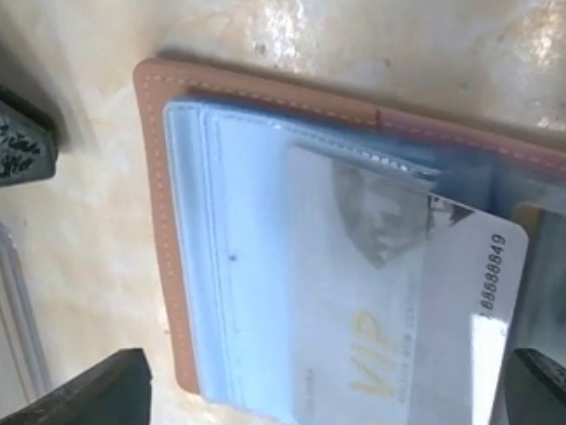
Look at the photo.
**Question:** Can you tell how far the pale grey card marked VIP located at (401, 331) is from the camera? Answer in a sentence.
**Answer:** The depth is 6.6 inches.

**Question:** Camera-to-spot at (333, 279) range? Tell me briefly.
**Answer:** 6.8 inches from the camera.

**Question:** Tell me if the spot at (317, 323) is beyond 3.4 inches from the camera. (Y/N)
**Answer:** Y

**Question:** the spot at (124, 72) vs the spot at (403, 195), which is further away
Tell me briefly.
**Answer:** the spot at (124, 72)

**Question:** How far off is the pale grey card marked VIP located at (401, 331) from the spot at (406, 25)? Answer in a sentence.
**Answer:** They're about 2.7 inches apart.

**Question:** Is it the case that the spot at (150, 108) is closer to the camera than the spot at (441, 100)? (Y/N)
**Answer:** N

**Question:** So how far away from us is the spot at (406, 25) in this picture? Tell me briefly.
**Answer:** 5.6 inches.

